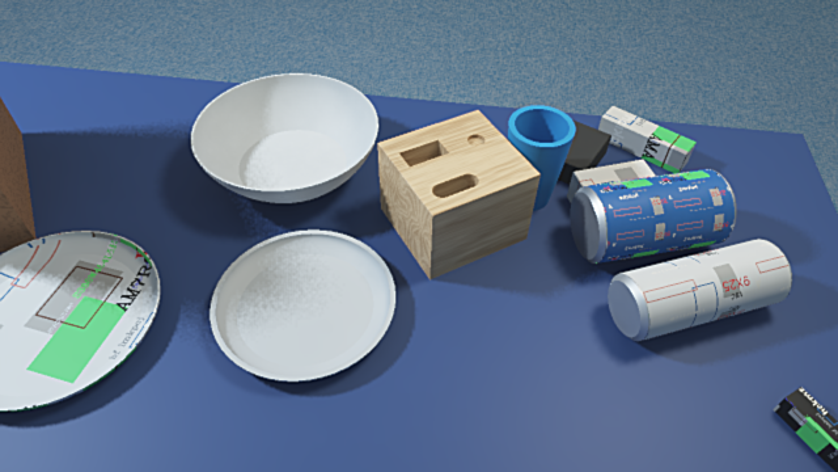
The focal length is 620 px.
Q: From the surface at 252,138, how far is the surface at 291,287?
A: roughly 19.4 cm
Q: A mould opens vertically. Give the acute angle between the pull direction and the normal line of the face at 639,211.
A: roughly 32°
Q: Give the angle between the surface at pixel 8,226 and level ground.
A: roughly 90°
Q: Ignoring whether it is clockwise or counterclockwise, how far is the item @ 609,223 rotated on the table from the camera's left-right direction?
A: roughly 12°
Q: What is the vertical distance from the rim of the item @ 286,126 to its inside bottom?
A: roughly 4.6 cm
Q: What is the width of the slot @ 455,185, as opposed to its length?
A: roughly 1.6 cm
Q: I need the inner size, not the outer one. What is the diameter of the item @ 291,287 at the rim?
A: roughly 13.8 cm
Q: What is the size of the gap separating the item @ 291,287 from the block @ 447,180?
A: roughly 3.1 cm
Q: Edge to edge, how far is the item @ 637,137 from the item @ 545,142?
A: roughly 9.7 cm
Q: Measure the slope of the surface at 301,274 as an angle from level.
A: roughly 0°
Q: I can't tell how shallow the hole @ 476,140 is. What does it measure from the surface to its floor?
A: roughly 0.4 cm
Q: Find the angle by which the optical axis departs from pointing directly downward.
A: roughly 42°
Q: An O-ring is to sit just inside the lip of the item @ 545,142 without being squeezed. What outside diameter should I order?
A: roughly 4.7 cm
